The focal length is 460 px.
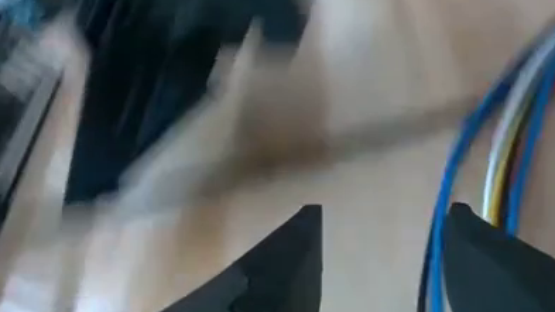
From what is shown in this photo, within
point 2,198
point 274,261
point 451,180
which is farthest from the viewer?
point 2,198

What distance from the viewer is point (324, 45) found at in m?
0.227

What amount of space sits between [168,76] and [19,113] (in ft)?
0.570

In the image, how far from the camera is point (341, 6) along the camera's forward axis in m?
0.242

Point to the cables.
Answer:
[503,158]

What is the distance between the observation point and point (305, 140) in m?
0.194

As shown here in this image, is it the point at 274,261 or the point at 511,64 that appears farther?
the point at 511,64

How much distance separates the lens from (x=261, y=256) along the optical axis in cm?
7.8

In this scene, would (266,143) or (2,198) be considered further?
(2,198)

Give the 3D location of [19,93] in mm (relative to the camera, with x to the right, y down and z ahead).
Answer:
(-160, -39, 306)

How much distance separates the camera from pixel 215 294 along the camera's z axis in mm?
67

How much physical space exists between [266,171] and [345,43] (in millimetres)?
77

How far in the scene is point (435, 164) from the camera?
6.14 inches

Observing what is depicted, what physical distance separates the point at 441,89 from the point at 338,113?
44mm

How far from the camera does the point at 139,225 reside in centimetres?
21.1

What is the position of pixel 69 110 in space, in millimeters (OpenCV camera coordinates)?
(-131, -29, 309)

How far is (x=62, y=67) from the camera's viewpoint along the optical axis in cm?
35.6

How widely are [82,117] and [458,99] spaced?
0.460ft
